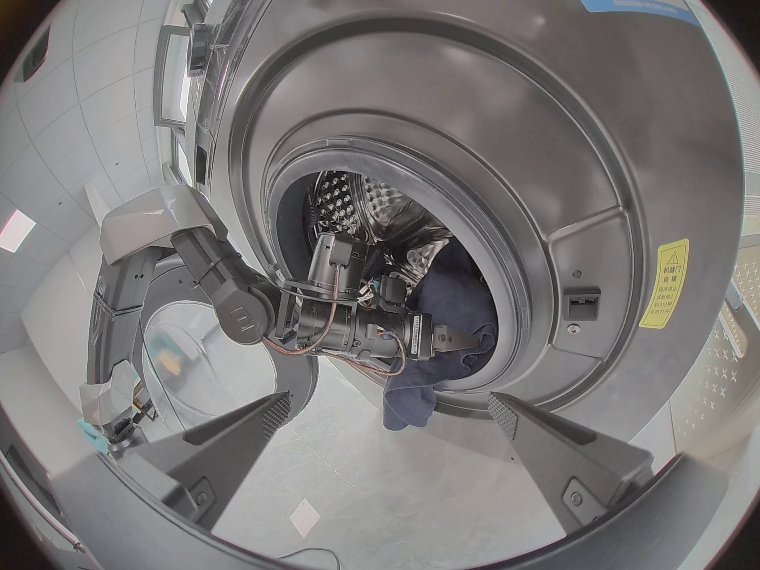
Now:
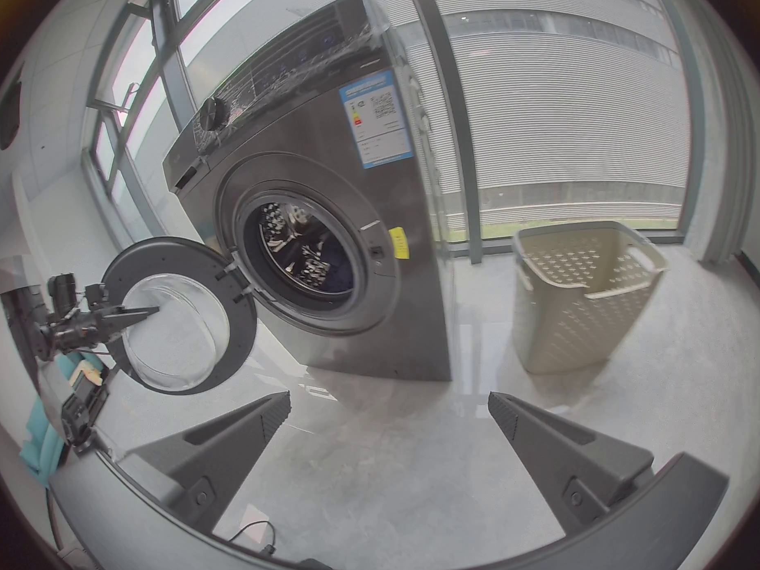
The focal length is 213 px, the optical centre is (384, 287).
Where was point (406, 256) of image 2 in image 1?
[660, 326]
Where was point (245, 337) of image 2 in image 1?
[298, 385]
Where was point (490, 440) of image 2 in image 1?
out of view
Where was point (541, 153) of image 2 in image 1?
out of view
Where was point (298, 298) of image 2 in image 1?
hidden
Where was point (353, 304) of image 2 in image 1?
[477, 384]
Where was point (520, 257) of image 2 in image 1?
out of view
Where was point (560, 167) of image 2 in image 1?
out of view
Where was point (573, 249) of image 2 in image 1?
out of view
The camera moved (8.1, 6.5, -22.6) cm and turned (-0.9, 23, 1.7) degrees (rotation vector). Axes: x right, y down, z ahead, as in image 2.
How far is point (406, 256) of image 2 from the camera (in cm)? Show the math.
Match in image 1: (660, 326)
Lens distortion: too large to triangulate
Depth ≈ 34.2 cm
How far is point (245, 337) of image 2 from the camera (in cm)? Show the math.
Match in image 1: (298, 385)
Lens distortion: too large to triangulate
Depth ≈ 52.5 cm
